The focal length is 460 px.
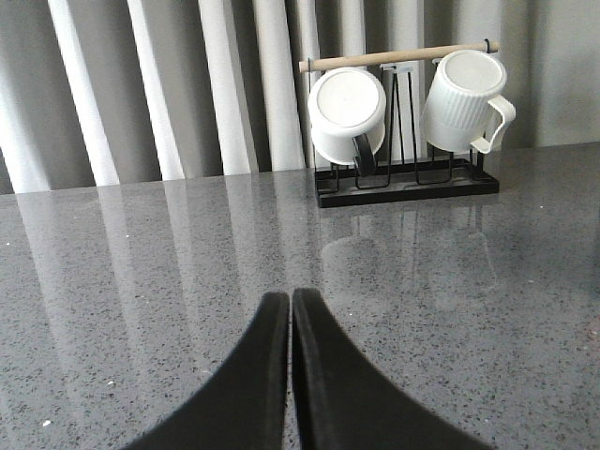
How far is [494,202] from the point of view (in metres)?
0.550

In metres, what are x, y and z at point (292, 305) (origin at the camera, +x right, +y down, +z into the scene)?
(-0.002, 0.023, 0.106)

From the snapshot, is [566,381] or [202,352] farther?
[202,352]

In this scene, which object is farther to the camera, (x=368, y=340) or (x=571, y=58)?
(x=571, y=58)

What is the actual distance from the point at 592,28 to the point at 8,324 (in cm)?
84.7

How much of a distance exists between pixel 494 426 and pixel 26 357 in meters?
0.315

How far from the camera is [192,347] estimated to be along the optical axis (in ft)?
1.080

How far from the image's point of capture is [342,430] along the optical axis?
62 mm

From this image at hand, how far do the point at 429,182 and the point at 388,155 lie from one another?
0.237 ft

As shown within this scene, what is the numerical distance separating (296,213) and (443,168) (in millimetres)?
255

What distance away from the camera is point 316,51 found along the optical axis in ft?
2.349

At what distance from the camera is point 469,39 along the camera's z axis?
71.6 centimetres

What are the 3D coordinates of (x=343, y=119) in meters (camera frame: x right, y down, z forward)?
(0.048, -0.094, 0.508)

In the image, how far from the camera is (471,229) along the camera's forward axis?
1.577 ft

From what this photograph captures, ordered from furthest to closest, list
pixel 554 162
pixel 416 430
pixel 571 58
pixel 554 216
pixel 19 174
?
pixel 19 174 > pixel 571 58 > pixel 554 162 > pixel 554 216 > pixel 416 430

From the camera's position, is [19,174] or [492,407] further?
[19,174]

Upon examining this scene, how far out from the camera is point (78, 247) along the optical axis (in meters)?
0.537

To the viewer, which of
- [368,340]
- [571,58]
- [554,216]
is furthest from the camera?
[571,58]

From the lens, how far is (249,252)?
18.69 inches

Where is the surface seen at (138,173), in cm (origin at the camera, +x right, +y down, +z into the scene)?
(-28.3, -5.3, 80.7)

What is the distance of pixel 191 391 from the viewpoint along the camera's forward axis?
285 millimetres

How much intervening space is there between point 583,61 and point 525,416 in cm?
67.6

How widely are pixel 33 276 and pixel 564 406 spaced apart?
47.2cm
